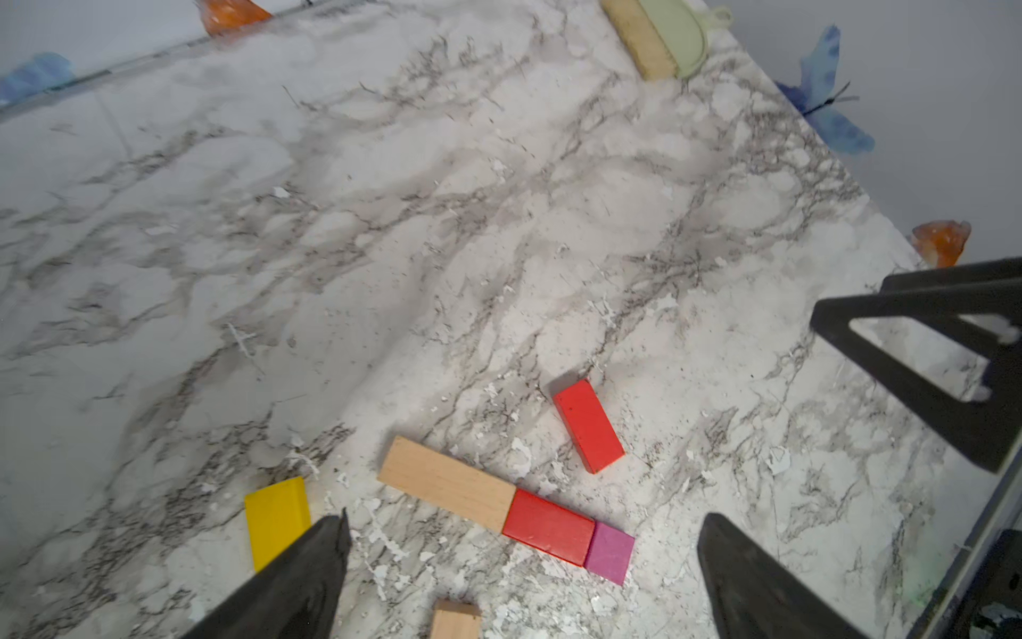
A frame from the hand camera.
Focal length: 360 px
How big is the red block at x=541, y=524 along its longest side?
Roughly 5.9 centimetres.
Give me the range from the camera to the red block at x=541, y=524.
I'd estimate 24.4 centimetres.
